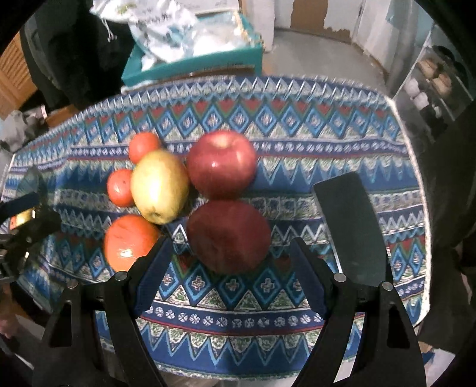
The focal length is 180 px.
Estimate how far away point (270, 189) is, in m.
0.214
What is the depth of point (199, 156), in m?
0.166
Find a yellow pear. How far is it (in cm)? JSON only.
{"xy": [159, 180], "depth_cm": 15.6}
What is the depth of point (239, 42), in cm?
33.0
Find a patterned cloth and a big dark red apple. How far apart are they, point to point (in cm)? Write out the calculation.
Patterned cloth: at (207, 324), depth ≈ 15.3 cm
Big dark red apple: at (222, 160), depth ≈ 16.1 cm
Offset in the image plane ≈ 16.6 cm
Depth offset = 16.1 − 15.3 = 0.8 cm
Straight-line distance = √(offset in the image plane² + depth offset²) = √(16.6² + 0.8²) = 16.6 cm
